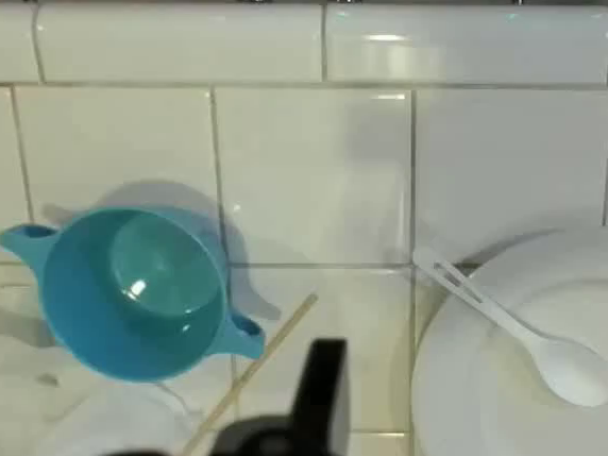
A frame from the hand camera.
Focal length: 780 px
The camera is separated from the point at (554, 96) by 17 inches.
The distance between the camera and the point at (341, 68) comes out to 17 inches.
Straight-line distance, the point at (536, 127) to the point at (34, 61): 11 inches.
Taking depth into account, the point at (502, 124) and the point at (341, 68) are 4 inches apart.
In camera coordinates, the point at (60, 97) has a depth of 18 inches.
Looking through the camera, the point at (502, 124) is about 17 inches away.
The point at (34, 61) appears at a camera distance of 18 inches.
